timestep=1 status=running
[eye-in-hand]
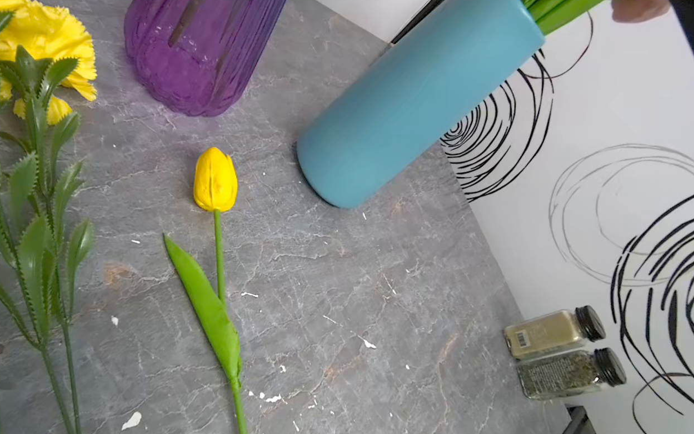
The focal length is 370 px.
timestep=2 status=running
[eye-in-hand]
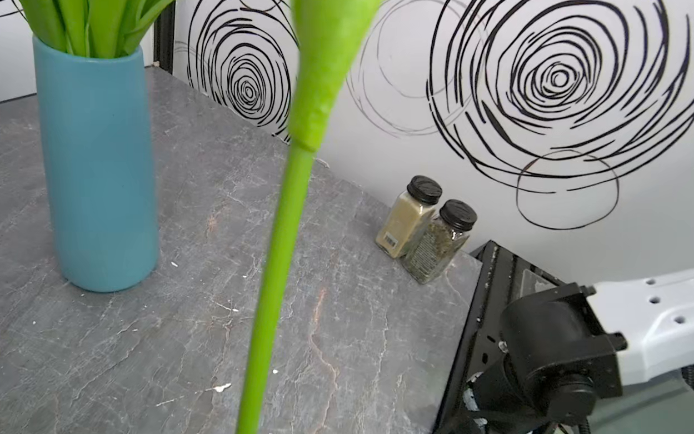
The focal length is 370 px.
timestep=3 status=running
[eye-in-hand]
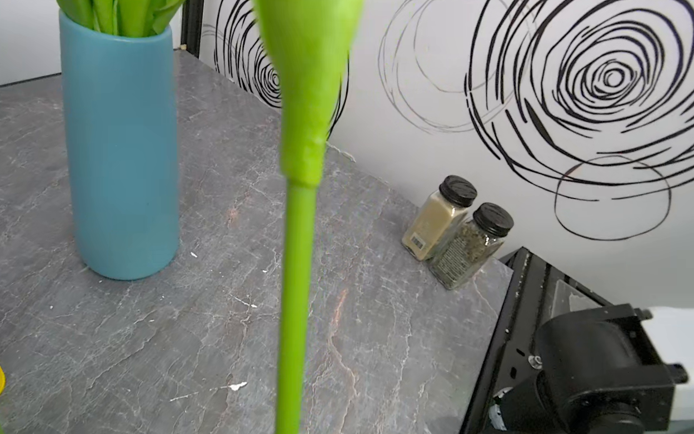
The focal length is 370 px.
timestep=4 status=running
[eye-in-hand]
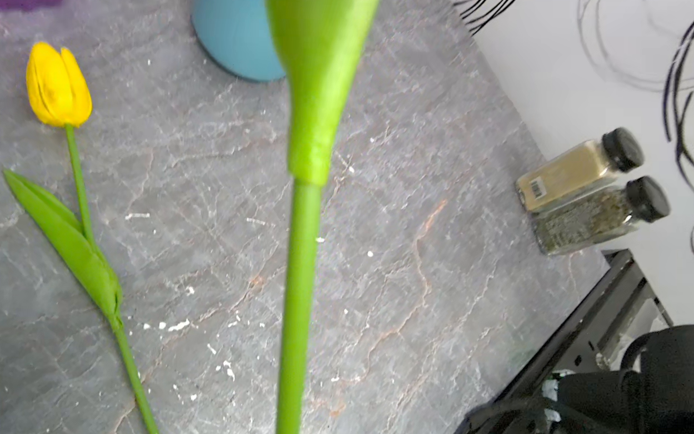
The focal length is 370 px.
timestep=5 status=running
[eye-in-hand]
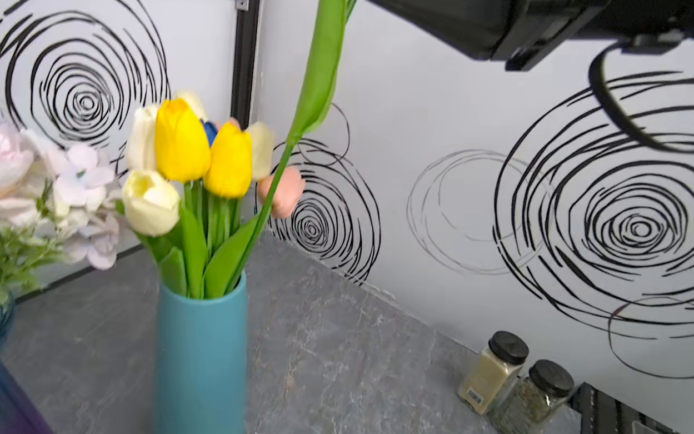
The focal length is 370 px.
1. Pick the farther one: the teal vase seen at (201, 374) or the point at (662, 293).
point at (662, 293)
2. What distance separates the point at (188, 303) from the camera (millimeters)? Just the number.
261
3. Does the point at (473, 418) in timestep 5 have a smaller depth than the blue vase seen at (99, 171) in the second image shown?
no
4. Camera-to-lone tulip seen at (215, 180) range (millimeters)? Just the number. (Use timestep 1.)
268
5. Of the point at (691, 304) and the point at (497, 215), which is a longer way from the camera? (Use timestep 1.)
point at (497, 215)
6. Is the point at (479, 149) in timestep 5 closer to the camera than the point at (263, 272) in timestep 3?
no
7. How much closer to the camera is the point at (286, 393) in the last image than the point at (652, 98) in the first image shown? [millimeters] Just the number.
180
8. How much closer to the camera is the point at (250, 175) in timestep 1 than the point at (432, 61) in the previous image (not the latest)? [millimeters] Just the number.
171
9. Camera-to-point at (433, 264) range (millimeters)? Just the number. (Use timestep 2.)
512
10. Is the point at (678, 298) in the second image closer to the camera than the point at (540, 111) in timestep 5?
yes
